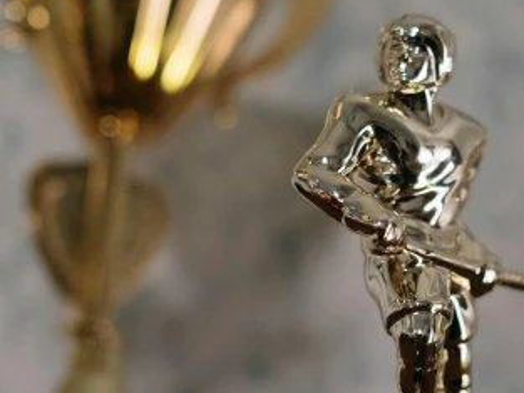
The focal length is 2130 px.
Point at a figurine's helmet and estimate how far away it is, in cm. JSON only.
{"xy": [416, 54], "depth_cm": 48.6}
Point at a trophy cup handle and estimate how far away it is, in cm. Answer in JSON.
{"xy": [302, 2], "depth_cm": 63.8}
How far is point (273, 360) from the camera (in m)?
0.678
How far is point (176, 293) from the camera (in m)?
0.674
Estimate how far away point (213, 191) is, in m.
0.686
